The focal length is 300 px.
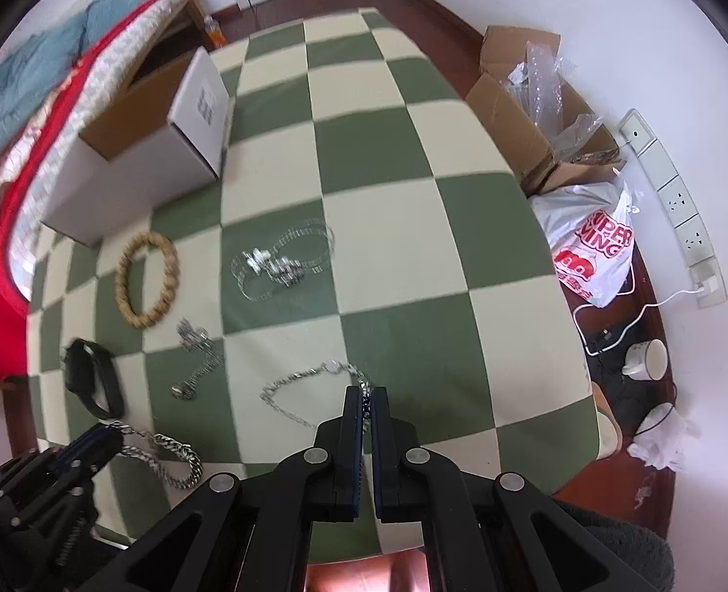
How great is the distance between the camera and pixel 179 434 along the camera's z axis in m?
0.156

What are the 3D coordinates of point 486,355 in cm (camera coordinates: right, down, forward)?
(6.7, 3.2, 15.3)

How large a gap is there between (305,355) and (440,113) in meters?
0.200

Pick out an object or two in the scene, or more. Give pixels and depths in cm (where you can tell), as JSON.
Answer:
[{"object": "thin silver chain", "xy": [309, 377]}, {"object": "box", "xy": [137, 166], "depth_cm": 15.6}]

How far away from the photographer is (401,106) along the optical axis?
0.203m

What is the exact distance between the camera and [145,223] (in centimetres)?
20.1

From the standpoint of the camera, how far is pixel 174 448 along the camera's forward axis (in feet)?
0.504

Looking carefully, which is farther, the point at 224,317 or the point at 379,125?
the point at 379,125

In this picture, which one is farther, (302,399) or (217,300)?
(217,300)

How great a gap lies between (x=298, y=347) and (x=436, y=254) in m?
0.094

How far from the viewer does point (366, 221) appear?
0.587 feet

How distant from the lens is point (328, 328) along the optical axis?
164mm

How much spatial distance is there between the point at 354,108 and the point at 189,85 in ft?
0.420

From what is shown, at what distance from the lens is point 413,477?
0.065 m

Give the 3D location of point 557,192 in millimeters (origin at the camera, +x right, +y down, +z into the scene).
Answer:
(394, -220, 504)

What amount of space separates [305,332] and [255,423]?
61mm

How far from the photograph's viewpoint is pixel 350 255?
17.4 cm

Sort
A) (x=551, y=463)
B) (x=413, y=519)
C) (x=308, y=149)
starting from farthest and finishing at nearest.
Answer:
(x=308, y=149) > (x=551, y=463) > (x=413, y=519)
